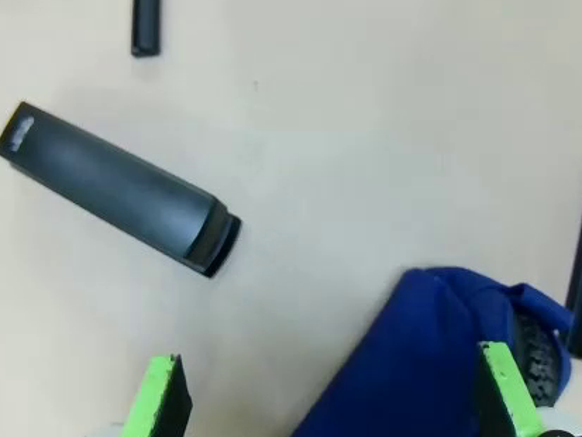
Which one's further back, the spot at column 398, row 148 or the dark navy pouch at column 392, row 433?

the spot at column 398, row 148

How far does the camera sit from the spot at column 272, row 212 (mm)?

250 mm

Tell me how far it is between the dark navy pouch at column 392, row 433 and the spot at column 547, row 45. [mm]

243 mm

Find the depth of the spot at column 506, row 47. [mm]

276 mm

